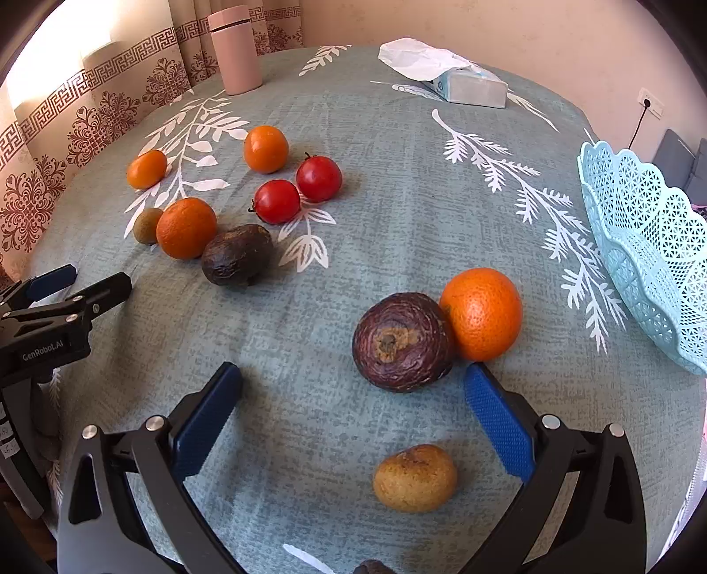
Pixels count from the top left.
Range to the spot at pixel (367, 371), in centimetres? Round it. Roughly 10 cm.
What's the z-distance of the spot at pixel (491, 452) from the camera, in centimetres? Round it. Around 9 cm.
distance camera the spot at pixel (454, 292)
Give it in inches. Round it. It's about 4 in away.
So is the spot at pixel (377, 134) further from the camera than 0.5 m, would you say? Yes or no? No.
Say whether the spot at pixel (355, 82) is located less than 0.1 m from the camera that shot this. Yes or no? No.
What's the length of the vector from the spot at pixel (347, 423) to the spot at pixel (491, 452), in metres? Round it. Straight line: 0.06 m.
